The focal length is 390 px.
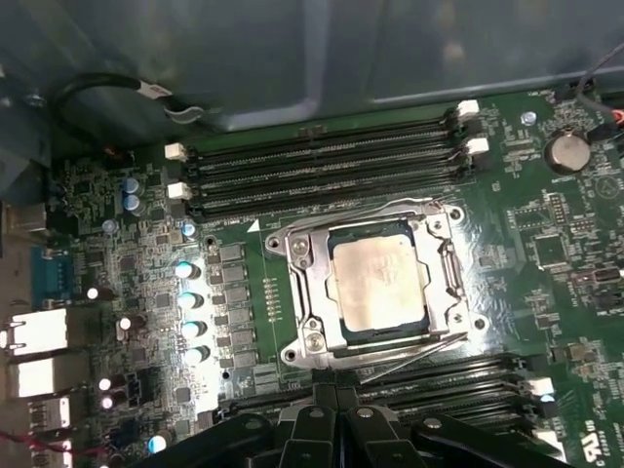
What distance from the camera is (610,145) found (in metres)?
0.210

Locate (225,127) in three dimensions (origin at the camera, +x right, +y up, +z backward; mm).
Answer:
(-47, 60, -208)

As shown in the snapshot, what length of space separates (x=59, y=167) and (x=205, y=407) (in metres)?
0.148

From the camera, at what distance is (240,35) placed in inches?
5.77

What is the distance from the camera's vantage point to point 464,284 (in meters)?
0.197

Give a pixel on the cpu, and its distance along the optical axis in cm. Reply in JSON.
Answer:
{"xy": [377, 283], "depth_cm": 18.8}

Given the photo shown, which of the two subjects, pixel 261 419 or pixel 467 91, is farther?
pixel 467 91

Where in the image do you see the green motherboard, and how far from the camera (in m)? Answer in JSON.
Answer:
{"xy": [546, 244], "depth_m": 0.201}

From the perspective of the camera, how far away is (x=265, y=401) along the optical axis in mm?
183

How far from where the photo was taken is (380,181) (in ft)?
0.667

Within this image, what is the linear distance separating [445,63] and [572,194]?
100 millimetres

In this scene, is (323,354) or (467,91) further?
(467,91)

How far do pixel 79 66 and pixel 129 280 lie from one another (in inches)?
3.96

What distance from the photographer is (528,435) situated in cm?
17.3

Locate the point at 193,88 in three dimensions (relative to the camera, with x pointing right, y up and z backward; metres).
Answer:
(-0.054, 0.068, -0.174)

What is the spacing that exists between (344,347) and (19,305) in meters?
0.150

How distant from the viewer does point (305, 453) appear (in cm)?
8.8

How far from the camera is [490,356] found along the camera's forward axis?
189 millimetres

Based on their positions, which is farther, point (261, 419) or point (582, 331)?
point (582, 331)
